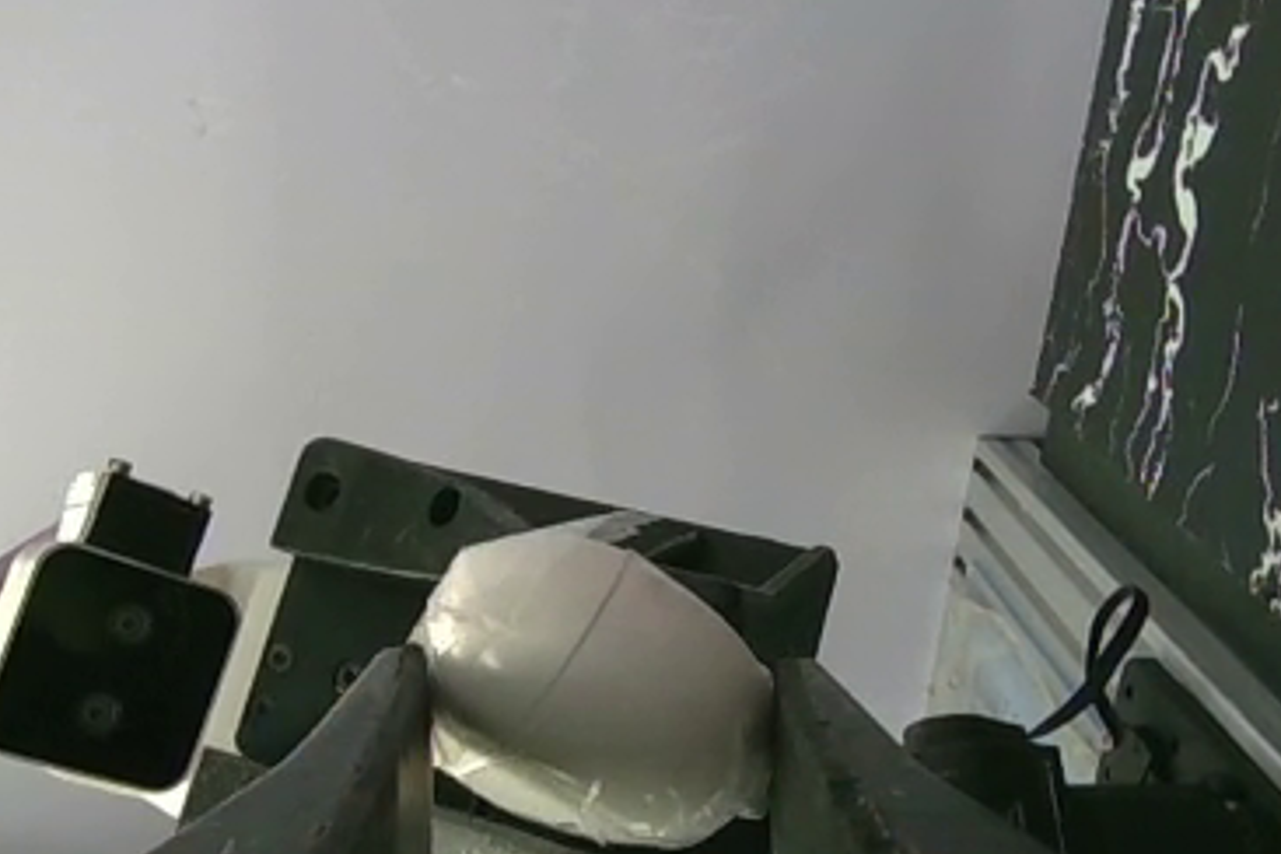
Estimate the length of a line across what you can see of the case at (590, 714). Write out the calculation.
True span ≈ 2.9 cm
Endpoints: (543, 825), (656, 565)
Span in the image = √((656 − 543)² + (825 − 565)²) = 283 px
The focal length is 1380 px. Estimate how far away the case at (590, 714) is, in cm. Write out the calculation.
Distance = focal length × true span ÷ span in the image = 1380 × 2.9 ÷ 283 = 14.1 cm
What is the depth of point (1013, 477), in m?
0.700
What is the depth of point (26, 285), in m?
0.649
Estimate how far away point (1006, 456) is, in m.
0.719
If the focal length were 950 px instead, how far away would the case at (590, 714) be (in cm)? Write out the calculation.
Distance = focal length × true span ÷ span in the image = 950 × 2.9 ÷ 283 = 9.7 cm
